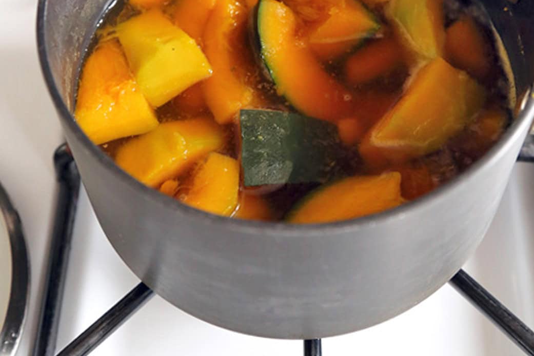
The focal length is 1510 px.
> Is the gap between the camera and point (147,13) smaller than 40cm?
Nope.
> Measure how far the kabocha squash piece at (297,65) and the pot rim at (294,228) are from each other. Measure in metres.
A straight line from the kabocha squash piece at (297,65) to the pot rim at (294,228) would be 0.130m long.
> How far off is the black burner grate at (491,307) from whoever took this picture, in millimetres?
The range from the camera to the black burner grate at (491,307) is 561mm.
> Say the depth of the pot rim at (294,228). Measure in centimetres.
In camera coordinates, the pot rim at (294,228) has a depth of 46.7cm.
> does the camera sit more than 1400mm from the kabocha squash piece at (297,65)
Nope.
